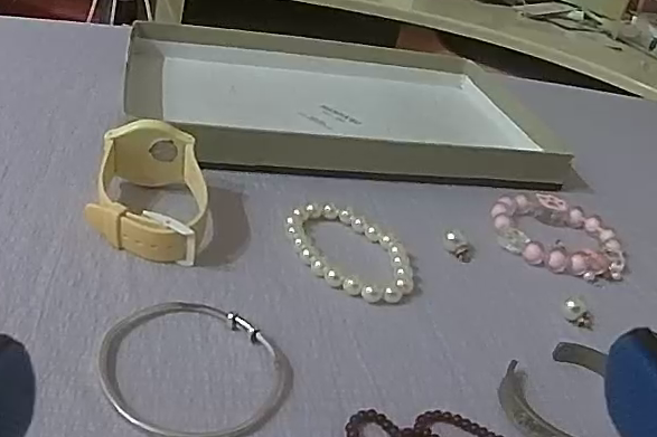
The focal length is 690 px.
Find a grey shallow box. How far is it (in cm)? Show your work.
Position in the image: (292, 104)
Opposite edges: (124, 88), (548, 131)
Span in pixels = √((548 − 124)² + (131 − 88)²) = 426 px
Actual span ≈ 31.1 cm
Depth = focal length × actual span / span in pixels = 690 × 31.1 / 426 = 50.4 cm
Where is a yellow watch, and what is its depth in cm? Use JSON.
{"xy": [149, 154], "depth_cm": 34.7}
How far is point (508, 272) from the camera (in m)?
0.356
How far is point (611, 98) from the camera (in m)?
0.711
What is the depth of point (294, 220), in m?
0.350
